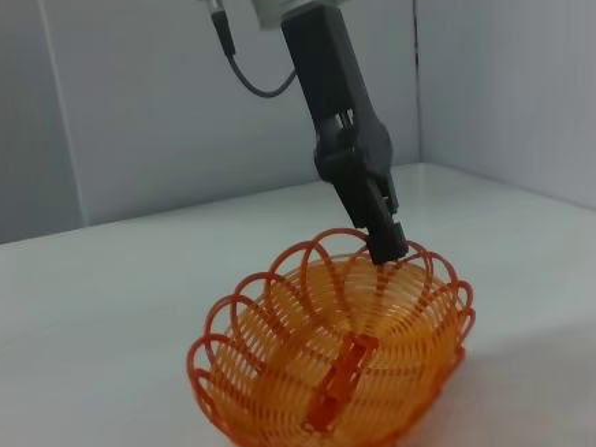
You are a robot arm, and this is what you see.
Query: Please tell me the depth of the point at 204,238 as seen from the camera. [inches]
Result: I'd estimate 29.8 in.
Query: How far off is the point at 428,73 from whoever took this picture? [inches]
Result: Maybe 36.1 in.
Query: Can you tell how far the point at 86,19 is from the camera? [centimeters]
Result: 80.0 cm or so.
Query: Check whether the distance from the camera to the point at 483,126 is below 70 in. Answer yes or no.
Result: Yes
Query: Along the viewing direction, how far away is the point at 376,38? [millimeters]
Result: It's 911 mm away.
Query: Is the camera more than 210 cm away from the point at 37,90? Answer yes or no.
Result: No
